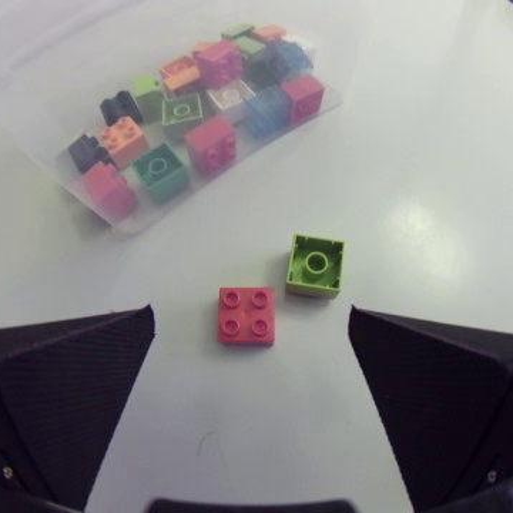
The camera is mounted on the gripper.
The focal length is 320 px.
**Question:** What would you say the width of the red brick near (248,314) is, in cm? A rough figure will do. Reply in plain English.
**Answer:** The red brick near (248,314) has a width of 3 centimeters.

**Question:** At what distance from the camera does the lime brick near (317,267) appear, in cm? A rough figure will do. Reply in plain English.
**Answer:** Seen from the camera, the lime brick near (317,267) lies at a depth of 19 centimeters.

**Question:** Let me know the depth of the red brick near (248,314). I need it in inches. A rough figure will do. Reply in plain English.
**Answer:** In camera coordinates, the red brick near (248,314) has a depth of 7 inches.

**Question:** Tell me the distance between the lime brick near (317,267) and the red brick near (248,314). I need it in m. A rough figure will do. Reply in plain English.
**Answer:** A straight line from the lime brick near (317,267) to the red brick near (248,314) would be 0.05 meters long.

